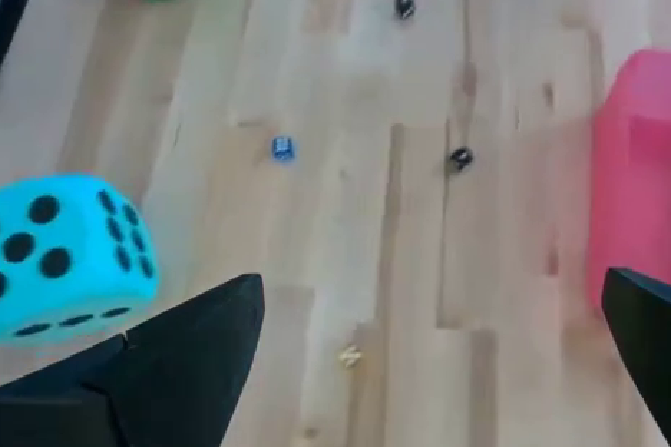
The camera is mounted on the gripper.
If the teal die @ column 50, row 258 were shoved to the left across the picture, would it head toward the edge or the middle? The edge
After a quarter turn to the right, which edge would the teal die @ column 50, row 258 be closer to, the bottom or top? Top
